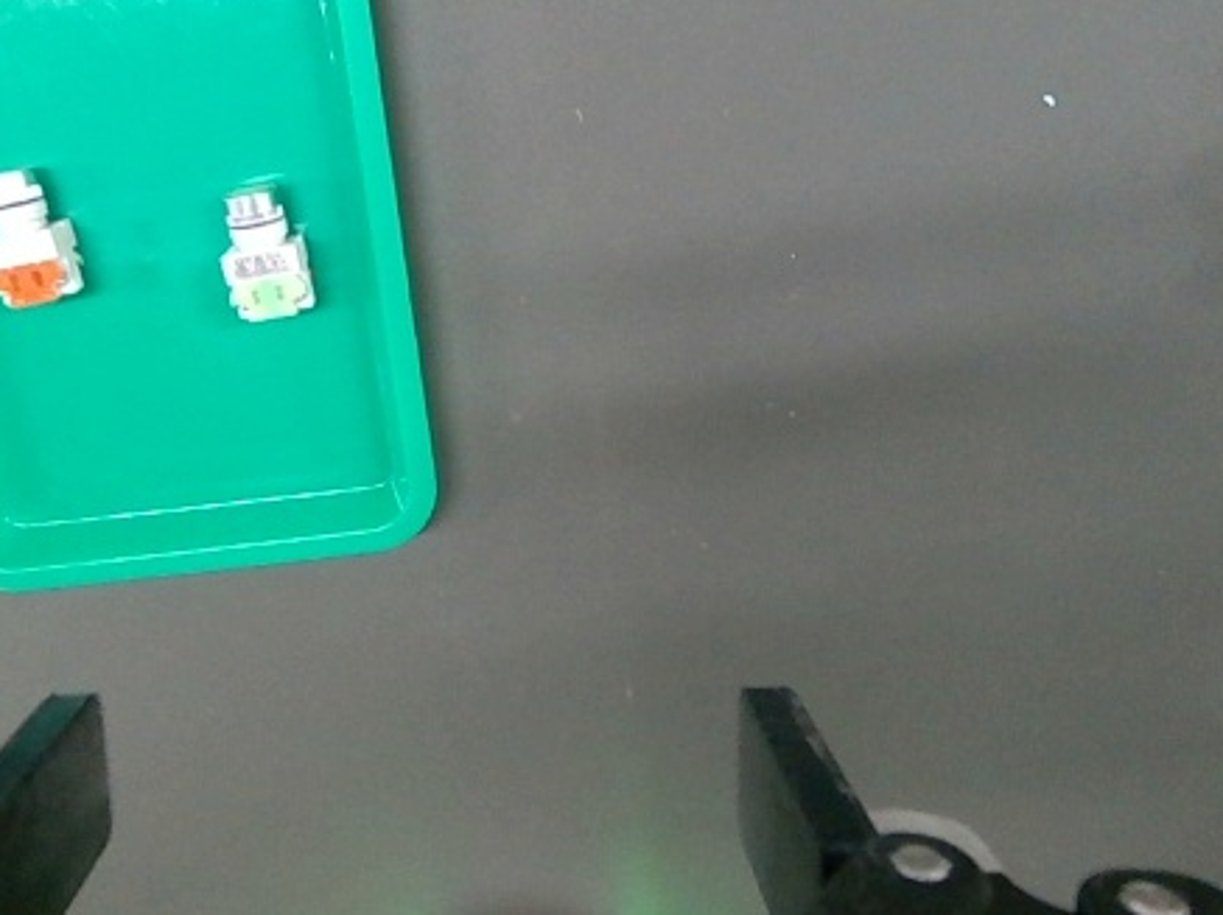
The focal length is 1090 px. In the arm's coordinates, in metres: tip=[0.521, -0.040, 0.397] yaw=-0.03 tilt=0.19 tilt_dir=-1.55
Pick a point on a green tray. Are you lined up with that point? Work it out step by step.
Green tray: at (160, 48)
Spot straight below the gripper: (466, 260)
Gap right in the picture ~ -0.143 m
Gap up in the picture ~ 0.107 m
Picture right, in the arm's axes = (cos(yaw), sin(yaw)) = (cos(-0.03), sin(-0.03)) = (1.000, -0.030)
Picture up, in the arm's axes = (-sin(yaw), cos(yaw)) = (0.030, 1.000)
Move = gap right * picture right + gap up * picture up = -0.143 * (1.000, -0.030) + 0.107 * (0.030, 1.000) = (-0.140, 0.111) m
Target = tip + move = (0.521, -0.040) + (-0.140, 0.111) = (0.381, 0.071) m
Length of the move = sqrt((-0.140)**2 + 0.111**2) = 0.179 m
Lined up (within 0.02 m)? 0.179 >= 0.02, so no
